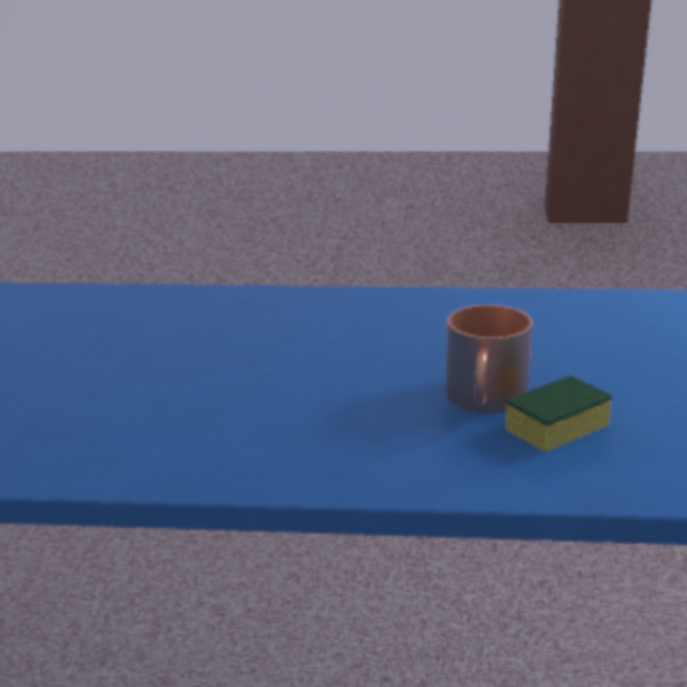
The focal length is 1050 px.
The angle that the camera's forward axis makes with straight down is 65 degrees.
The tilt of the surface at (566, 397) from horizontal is 0 degrees.
